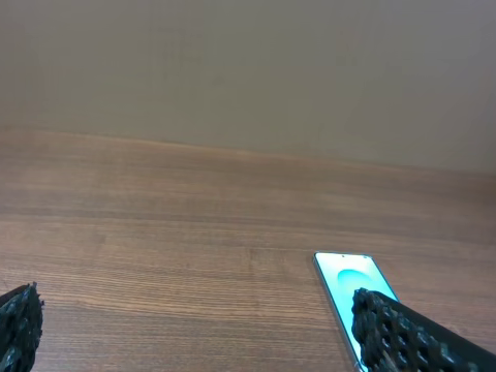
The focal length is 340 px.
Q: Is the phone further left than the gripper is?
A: No
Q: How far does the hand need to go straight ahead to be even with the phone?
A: ~8.4 in
